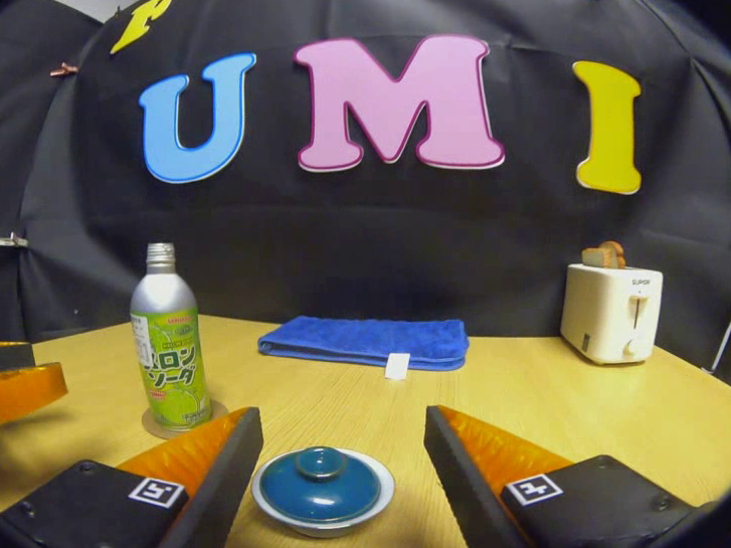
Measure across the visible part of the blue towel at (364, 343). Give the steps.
Actual size ≈ 36.5 cm
Edge pixels: (259, 341), (467, 345)
Size in pixels = √((467 - 259)² + (345 - 341)²) = 208 px
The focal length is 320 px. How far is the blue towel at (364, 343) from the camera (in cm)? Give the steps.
Depth = focal length × actual size / size in pixels = 320 × 36.5 / 208 = 56.2 cm
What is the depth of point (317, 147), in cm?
59.5
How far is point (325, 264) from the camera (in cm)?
67.7
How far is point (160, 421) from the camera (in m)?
0.252
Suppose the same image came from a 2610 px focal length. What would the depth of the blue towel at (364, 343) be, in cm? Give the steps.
Depth = focal length × actual size / size in pixels = 2610 × 36.5 / 208 = 458.0 cm
